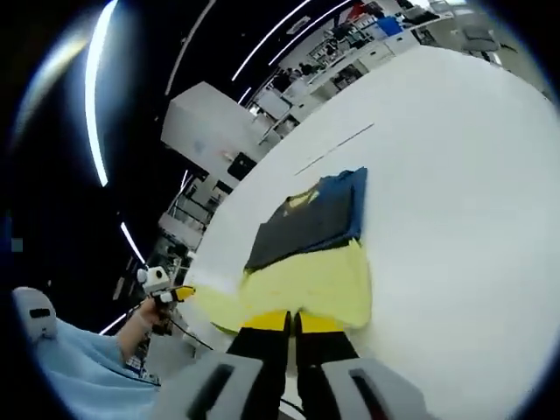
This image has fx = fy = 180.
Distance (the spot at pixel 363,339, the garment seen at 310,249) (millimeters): 163
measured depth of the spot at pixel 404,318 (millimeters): 139
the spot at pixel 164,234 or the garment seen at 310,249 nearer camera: garment seen at 310,249
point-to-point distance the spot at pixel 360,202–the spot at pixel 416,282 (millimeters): 157
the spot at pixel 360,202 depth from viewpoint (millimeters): 276
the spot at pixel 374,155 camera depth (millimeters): 319
